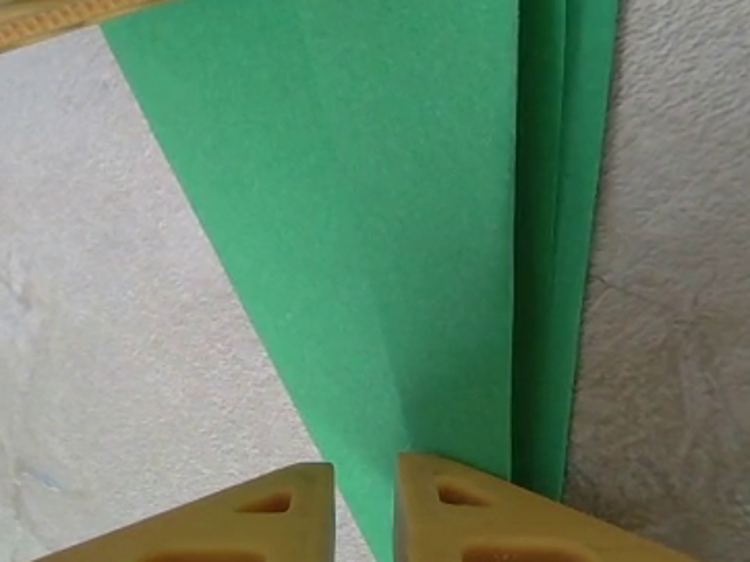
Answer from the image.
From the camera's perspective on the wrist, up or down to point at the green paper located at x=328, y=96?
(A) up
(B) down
A
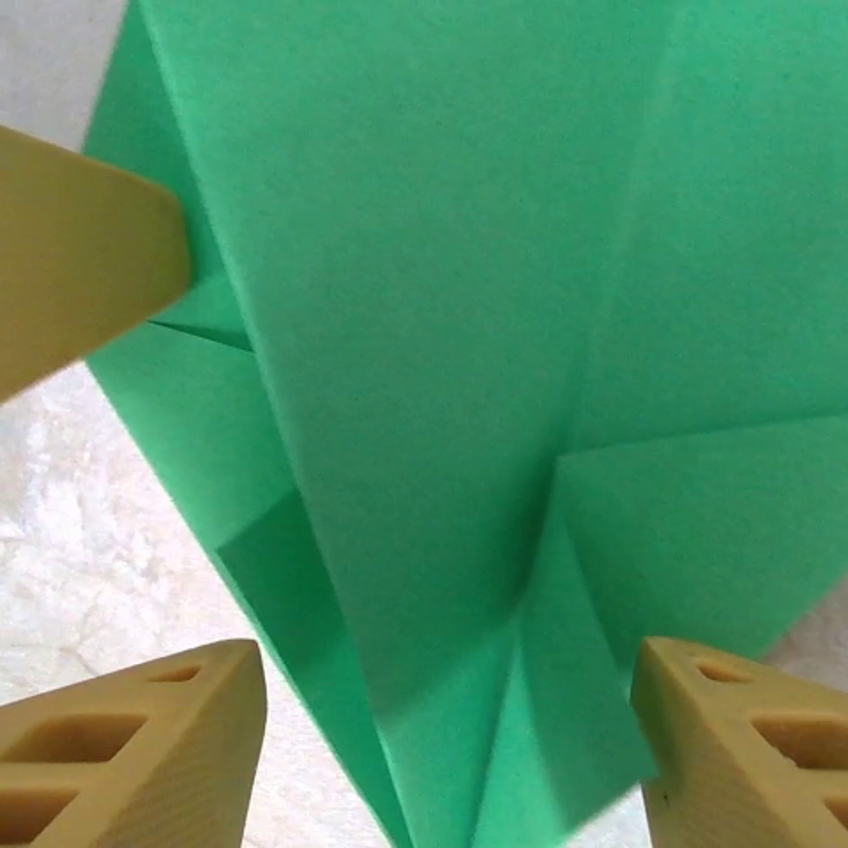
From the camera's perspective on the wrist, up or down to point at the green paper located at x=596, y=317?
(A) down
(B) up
B
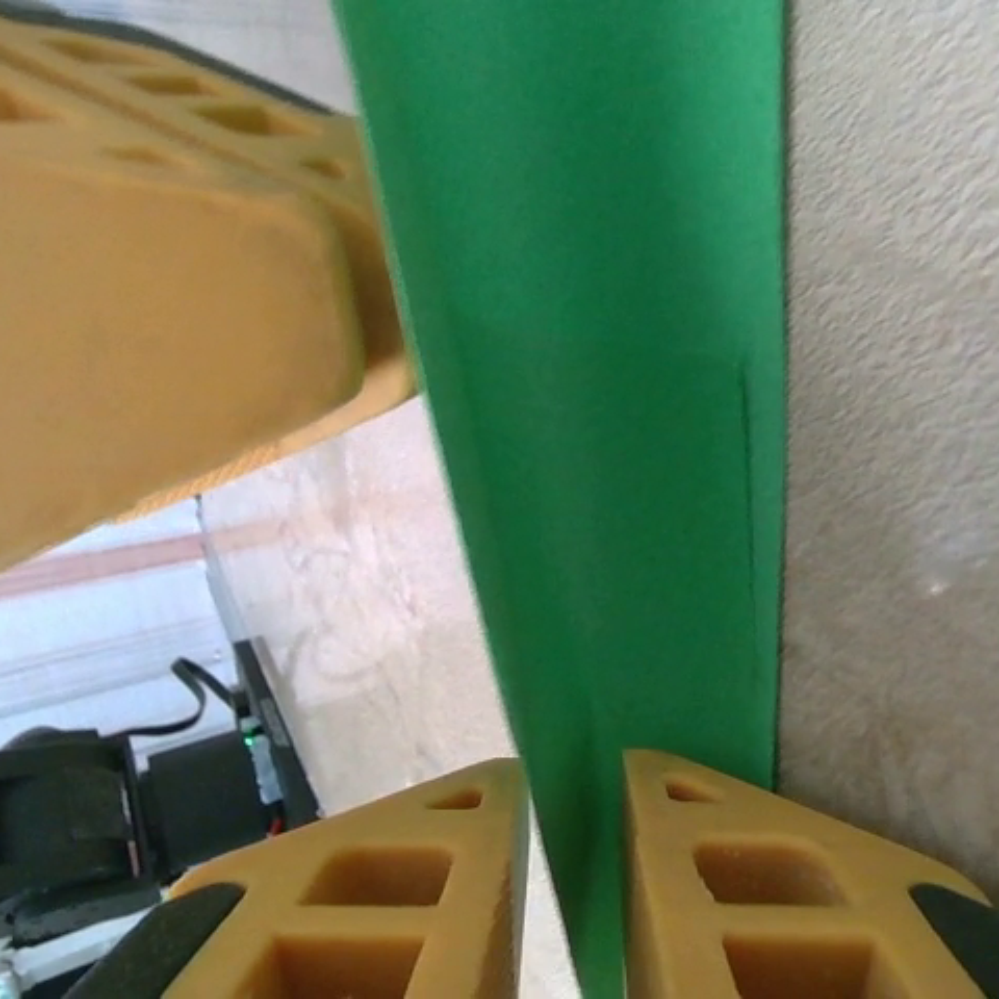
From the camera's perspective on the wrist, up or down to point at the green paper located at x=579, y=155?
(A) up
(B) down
A
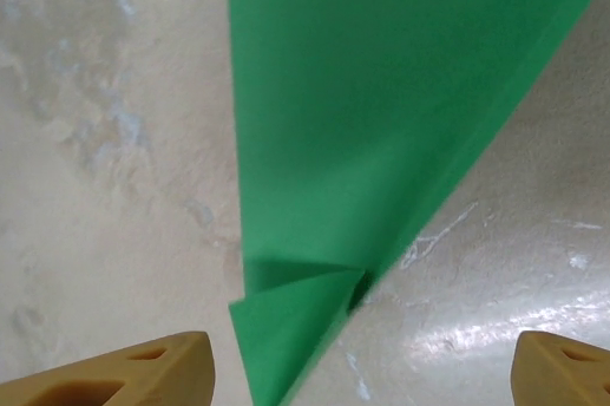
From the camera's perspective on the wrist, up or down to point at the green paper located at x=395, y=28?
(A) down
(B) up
B
